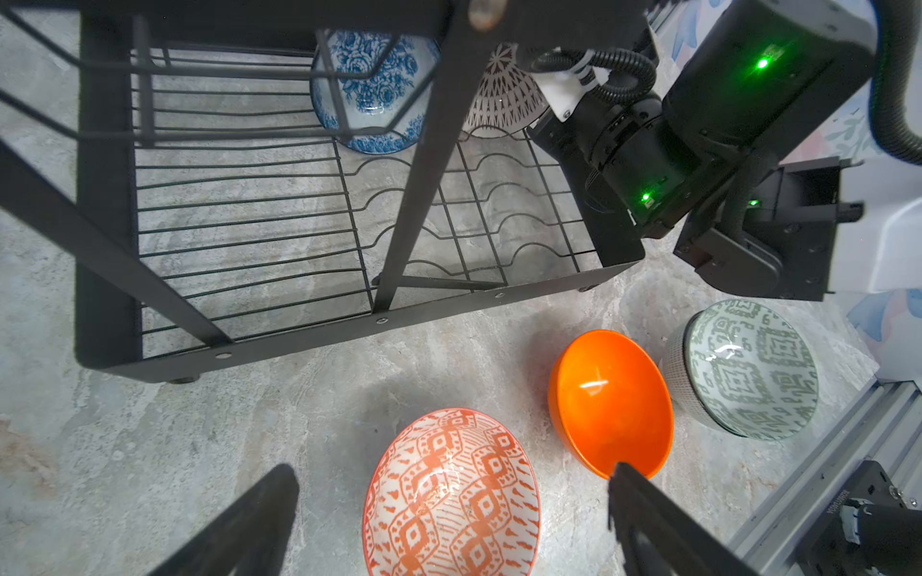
Operator: Scanning sideways across the image, starting from which edge, right or left, would the marble at x=126, y=459 turn up later?
Robot: Right
Operator: Compared with the spot now at the image centre, does the dish rack at x=254, y=243 slip out of the picture earlier or later when the camera turns left?
Robot: Later
Operator: Measuring sideways from the dish rack at x=254, y=243, which edge of the frame, left or right, could a ruler reach in the shortest distance?
Robot: Left
